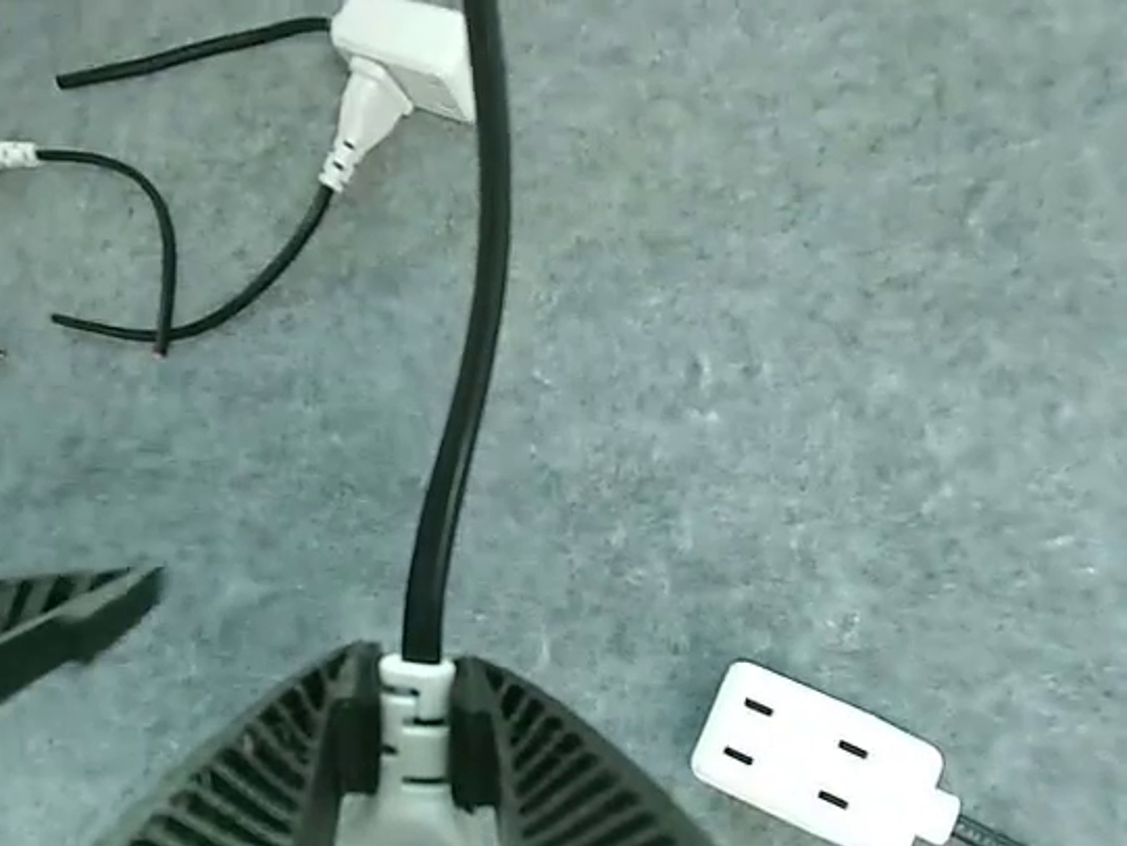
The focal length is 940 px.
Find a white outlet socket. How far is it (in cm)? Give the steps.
Position in the image: (825, 761)
Opposite edges: (804, 831), (858, 709)
Size in pixels = √((858 − 804)² + (831 − 709)²) = 133 px
Real size ≈ 3.0 cm
Distance = focal length × real size ÷ size in pixels = 940 × 3.0 ÷ 133 = 21.2 cm
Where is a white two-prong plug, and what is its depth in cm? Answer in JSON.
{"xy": [403, 836], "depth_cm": 12.3}
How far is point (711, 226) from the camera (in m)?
0.27
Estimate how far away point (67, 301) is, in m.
0.33
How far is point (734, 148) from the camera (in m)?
0.27
